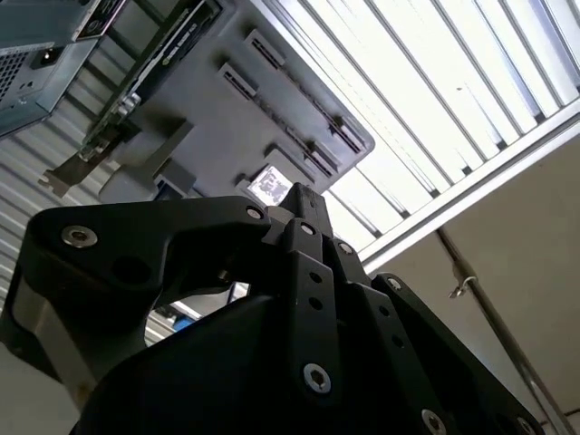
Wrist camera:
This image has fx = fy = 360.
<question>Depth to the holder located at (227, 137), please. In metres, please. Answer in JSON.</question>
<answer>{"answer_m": 0.353}</answer>
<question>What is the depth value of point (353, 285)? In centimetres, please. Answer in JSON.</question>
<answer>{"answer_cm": 10.2}</answer>
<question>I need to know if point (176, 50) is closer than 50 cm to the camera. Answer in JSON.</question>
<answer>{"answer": true}</answer>
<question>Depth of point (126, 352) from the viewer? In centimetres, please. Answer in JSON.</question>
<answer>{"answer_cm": 6.9}</answer>
